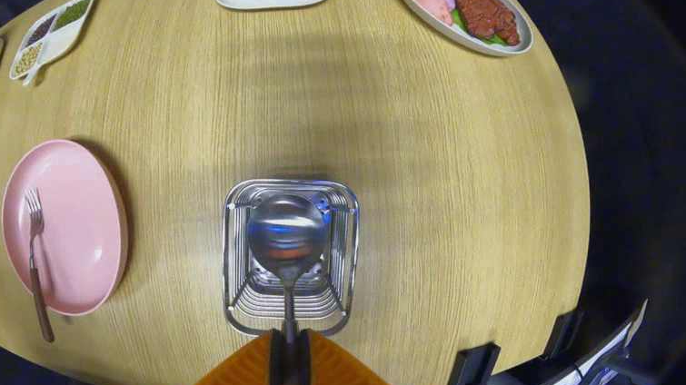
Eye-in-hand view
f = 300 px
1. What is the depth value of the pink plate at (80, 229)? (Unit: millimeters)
220mm
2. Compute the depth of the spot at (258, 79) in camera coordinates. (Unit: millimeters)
260mm
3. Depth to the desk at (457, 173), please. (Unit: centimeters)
28.6cm
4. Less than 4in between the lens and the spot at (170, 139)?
Nope
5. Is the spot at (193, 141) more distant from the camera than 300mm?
Nope
